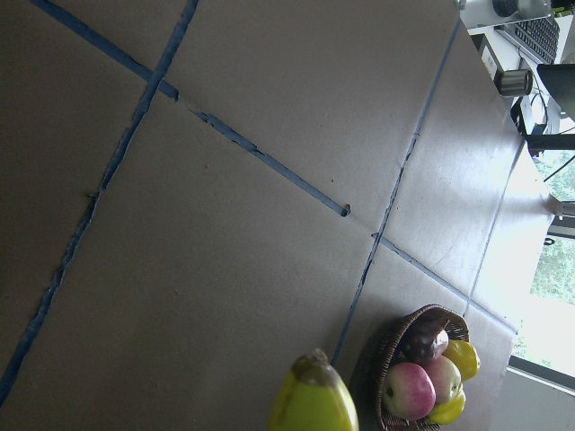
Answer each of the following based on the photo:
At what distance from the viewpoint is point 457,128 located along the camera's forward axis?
74.3cm

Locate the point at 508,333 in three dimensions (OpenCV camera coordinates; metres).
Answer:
(0.589, 0.309, 1.113)

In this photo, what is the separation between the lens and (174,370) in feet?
1.355

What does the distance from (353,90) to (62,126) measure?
349 millimetres

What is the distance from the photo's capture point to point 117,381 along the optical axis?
373mm

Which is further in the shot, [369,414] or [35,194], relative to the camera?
[369,414]

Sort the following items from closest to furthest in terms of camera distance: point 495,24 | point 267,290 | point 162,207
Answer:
point 162,207
point 267,290
point 495,24

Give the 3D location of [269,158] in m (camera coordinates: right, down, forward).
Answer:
(-0.020, -0.065, 0.456)

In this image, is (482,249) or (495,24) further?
(482,249)

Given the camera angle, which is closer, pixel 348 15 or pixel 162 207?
pixel 162 207

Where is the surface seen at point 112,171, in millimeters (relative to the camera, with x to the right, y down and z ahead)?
(-144, -38, 344)

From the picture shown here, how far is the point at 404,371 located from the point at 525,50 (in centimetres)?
96.8

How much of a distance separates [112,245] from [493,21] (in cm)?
81.9

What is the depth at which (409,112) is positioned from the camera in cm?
62.9

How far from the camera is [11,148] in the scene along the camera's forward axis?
0.293 m

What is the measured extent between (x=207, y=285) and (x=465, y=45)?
0.609 m

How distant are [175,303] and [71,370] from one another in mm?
102

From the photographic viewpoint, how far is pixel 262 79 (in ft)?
1.425

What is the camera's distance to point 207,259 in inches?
16.52

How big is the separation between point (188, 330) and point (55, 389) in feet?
0.402

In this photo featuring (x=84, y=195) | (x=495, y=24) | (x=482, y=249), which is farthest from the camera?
(x=482, y=249)

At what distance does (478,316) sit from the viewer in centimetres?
94.4

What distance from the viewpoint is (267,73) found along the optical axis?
0.437m
